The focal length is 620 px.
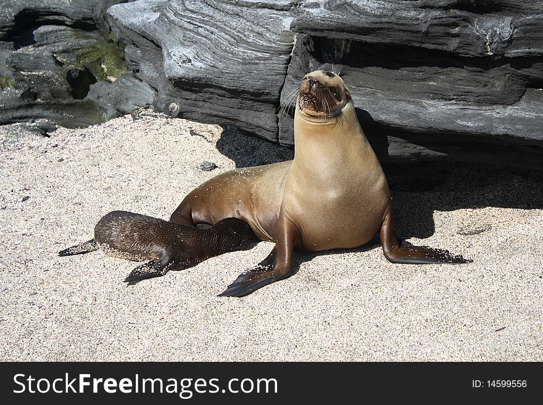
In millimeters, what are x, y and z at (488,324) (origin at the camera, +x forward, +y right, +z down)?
(3598, 1255, 707)

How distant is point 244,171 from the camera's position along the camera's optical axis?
582 centimetres

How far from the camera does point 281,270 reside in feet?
14.4

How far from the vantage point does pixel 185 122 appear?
7.72 meters

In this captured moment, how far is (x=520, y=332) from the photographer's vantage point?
3.50 meters

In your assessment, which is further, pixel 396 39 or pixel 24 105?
pixel 24 105

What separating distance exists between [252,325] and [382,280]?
971 millimetres

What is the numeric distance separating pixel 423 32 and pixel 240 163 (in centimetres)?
295

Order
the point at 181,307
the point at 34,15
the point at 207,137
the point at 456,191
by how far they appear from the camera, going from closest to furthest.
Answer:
the point at 181,307 → the point at 456,191 → the point at 207,137 → the point at 34,15

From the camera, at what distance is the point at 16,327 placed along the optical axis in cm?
402

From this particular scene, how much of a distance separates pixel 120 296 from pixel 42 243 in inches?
54.8

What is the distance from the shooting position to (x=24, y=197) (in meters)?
6.20

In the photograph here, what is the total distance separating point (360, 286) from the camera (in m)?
4.12

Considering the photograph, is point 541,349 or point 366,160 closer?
point 541,349

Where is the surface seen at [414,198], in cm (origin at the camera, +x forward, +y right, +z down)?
(555, 128, -4)

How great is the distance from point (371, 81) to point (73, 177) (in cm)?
351

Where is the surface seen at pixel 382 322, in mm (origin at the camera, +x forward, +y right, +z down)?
(3686, 660, 710)

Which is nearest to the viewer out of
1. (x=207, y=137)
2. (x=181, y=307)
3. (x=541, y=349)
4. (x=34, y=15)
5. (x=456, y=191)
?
(x=541, y=349)

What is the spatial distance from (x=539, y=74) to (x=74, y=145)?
5.34 metres

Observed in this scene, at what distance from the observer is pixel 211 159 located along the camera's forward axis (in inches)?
267

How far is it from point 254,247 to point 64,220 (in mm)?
1869

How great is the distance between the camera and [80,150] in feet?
24.0

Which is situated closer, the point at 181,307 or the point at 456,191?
the point at 181,307
